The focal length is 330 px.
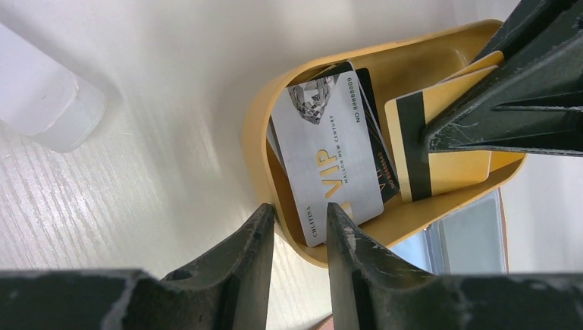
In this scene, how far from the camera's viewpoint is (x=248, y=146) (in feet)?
0.516

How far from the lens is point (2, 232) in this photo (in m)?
0.141

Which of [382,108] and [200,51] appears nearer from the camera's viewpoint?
[200,51]

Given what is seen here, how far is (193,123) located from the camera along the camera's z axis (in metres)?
0.167

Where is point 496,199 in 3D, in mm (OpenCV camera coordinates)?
(159, 27, 245)

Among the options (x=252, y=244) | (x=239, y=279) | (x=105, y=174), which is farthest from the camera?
(x=105, y=174)

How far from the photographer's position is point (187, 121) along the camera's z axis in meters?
0.166

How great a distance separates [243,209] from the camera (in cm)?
18.2

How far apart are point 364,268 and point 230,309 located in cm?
3.3

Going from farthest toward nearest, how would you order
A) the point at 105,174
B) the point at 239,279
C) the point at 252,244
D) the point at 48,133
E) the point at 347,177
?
1. the point at 347,177
2. the point at 105,174
3. the point at 48,133
4. the point at 252,244
5. the point at 239,279

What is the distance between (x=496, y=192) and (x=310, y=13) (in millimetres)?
189

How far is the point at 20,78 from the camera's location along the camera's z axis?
122mm

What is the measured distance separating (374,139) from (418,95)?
39 mm

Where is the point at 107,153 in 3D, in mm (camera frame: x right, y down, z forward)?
(-85, -5, 153)

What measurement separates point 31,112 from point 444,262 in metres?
0.252

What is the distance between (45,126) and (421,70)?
202 mm

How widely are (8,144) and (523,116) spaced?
0.741 feet

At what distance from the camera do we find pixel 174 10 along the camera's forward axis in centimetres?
15.9

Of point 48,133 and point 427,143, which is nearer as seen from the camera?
point 48,133

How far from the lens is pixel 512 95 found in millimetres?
142

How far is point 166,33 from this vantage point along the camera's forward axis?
0.158 meters

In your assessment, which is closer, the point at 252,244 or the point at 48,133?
the point at 252,244

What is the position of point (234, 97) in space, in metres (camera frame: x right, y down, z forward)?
(-0.030, -0.035, 0.174)
